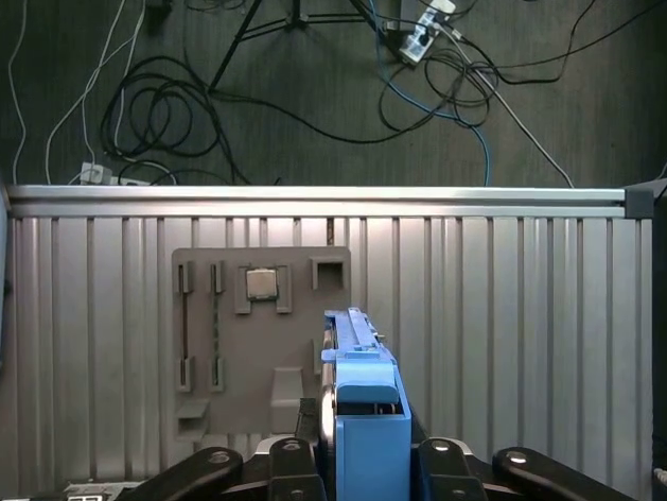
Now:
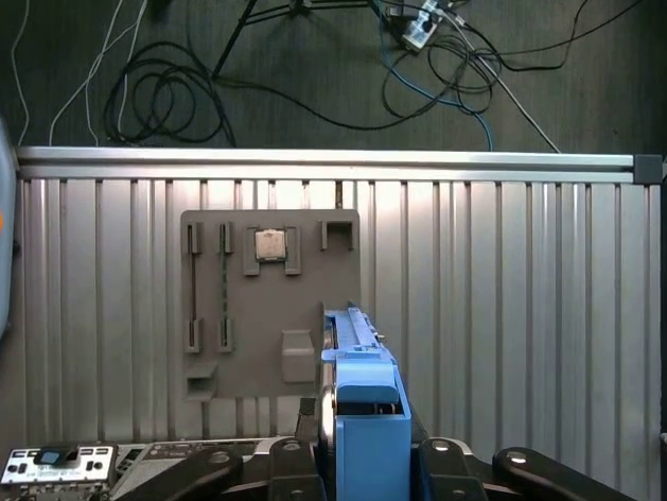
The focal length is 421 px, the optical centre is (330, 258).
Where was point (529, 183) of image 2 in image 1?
[521, 218]
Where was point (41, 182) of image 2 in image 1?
[33, 220]
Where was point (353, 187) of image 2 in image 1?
[345, 224]
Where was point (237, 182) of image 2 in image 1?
[228, 219]
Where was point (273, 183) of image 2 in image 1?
[264, 220]
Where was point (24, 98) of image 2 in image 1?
[21, 112]
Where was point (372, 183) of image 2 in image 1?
[364, 219]
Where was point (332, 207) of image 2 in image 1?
[323, 244]
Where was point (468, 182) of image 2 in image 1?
[459, 217]
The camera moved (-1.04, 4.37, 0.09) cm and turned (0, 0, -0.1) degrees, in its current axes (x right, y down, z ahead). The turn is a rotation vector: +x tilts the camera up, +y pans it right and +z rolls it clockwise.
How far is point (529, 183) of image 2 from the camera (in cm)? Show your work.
Same point in image 1: (521, 218)
Lens distortion: small
Without the rotation = (521, 218) rotated by (0, 0, 0.1) degrees = (521, 218)
Shift in y = 218 - 183 = 35 px
Pixels from centre = 218 - 258 = -40 px
Depth = (focal length * move down - pixels from centre * move ahead) / shift = (421 * 4.37 - (-40) * 0.09) / 35 = (1839.77 - (-3.6)) / 35 = 1843.37 / 35 = 52.7 cm
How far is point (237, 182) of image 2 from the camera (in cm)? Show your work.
Same point in image 1: (228, 219)
Lens distortion: small
Without the rotation = (228, 219) rotated by (0, 0, 0.1) degrees = (228, 219)
Shift in y = 219 - 182 = 37 px
Pixels from centre = 219 - 258 = -39 px
Depth = (focal length * move down - pixels from centre * move ahead) / shift = (421 * 4.37 - (-39) * 0.09) / 37 = (1839.77 - (-3.51)) / 37 = 1843.28 / 37 = 49.8 cm
